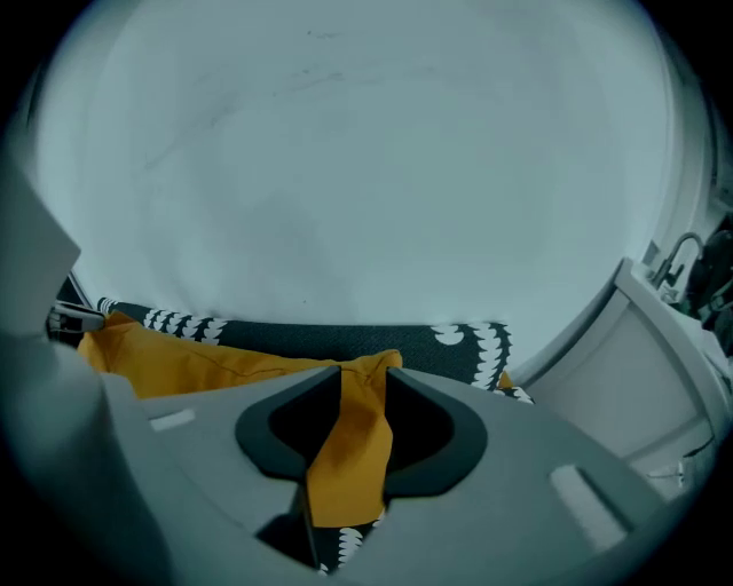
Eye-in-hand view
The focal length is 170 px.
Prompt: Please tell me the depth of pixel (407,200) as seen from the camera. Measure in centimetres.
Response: Roughly 15.6 cm.

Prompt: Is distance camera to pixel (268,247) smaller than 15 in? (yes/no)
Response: Yes.

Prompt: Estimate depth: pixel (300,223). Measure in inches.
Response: Roughly 6.7 in.

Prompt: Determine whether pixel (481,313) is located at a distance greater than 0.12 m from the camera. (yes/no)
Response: Yes.

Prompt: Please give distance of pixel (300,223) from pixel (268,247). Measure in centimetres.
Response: Roughly 5.3 cm.

